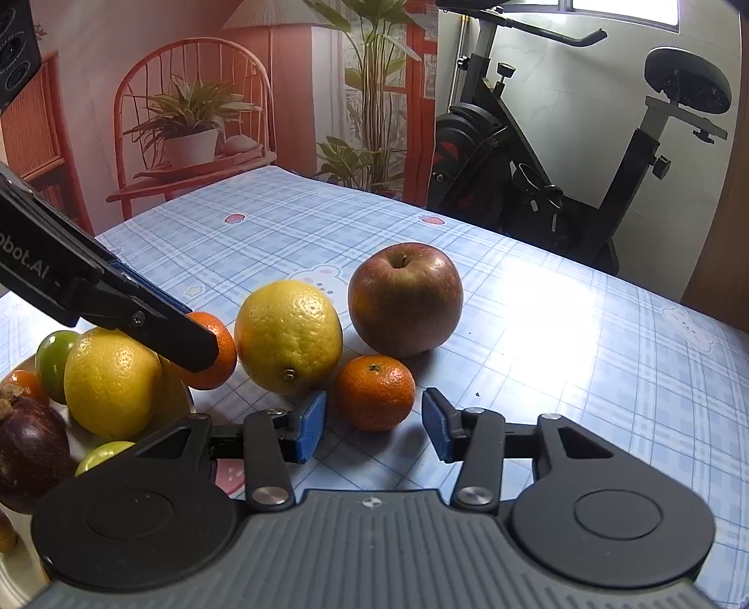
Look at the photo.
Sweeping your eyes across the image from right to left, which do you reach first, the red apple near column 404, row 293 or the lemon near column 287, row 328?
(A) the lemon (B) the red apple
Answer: (B) the red apple
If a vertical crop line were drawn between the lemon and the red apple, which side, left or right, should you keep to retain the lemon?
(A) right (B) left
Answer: (B) left
